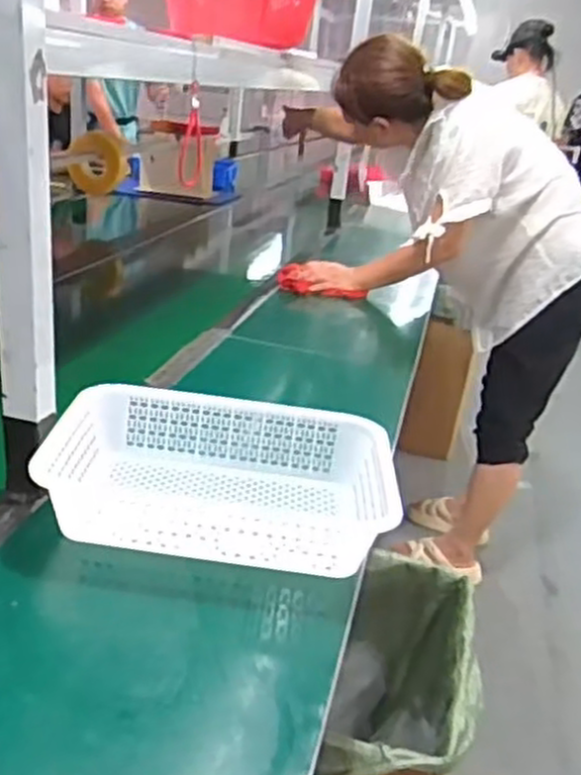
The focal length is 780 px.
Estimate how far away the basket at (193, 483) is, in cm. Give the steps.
Edges: (33, 455), (401, 509)
Real size ≈ 41.1 cm
Size in pixels = √((401 − 33)² + (509 − 455)²) = 372 px
Depth = focal length × real size ÷ size in pixels = 780 × 41.1 ÷ 372 = 86.2 cm
